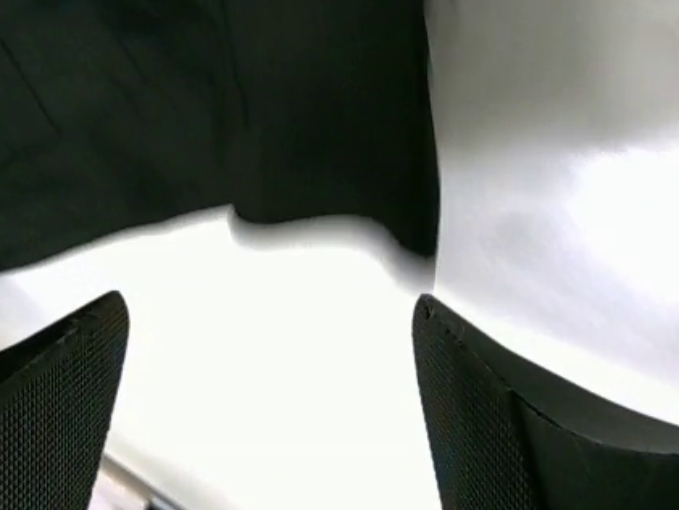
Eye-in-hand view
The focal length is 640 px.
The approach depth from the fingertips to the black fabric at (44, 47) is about 10 centimetres.
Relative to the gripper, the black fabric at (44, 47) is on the left.
